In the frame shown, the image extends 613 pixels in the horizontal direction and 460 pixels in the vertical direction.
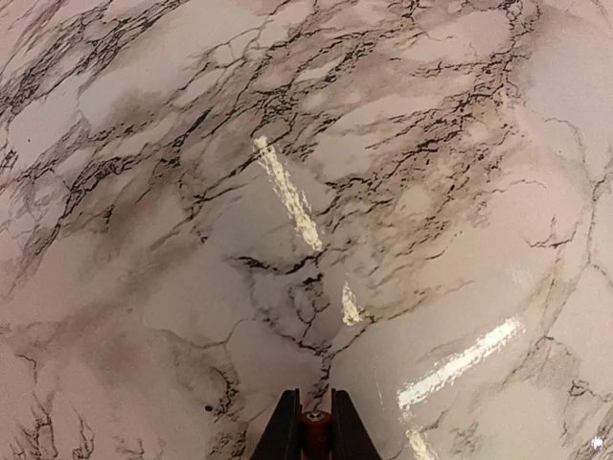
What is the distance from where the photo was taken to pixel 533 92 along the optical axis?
117 millimetres

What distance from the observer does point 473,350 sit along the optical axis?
105 millimetres

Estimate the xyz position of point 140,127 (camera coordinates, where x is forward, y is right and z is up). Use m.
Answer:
(0.116, -0.071, 0.045)

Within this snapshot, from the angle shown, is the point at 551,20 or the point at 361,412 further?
the point at 551,20

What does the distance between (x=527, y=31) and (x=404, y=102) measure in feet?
0.32

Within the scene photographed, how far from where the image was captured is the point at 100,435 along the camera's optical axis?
0.332 feet

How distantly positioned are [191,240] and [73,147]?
0.08 m

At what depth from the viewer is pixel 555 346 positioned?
0.10 metres

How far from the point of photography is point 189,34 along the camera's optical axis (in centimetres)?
12.1

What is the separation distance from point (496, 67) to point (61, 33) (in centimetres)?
23.8

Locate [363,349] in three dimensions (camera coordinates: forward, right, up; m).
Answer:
(0.106, 0.018, -0.038)

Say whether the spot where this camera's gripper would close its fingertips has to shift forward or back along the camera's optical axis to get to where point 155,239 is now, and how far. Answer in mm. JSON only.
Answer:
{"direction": "forward", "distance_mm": 18}

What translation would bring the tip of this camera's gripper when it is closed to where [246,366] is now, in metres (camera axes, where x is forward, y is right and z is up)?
(0.012, -0.024, 0.008)

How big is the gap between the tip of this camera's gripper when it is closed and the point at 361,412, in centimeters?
2.1

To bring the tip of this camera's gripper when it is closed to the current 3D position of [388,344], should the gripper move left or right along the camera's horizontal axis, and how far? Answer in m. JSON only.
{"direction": "right", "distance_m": 0.025}

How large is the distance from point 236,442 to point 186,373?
32 millimetres

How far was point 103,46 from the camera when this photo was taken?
0.402 feet

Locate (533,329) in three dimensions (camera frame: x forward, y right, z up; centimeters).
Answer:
(10.5, 8.8, -3.7)

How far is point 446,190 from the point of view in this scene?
0.11m

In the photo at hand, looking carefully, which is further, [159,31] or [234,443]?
[159,31]

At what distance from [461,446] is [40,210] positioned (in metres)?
0.21

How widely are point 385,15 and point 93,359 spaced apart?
0.20 metres

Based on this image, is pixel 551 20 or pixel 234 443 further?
pixel 551 20

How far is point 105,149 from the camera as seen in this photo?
0.12 metres

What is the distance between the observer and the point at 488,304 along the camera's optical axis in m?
0.11
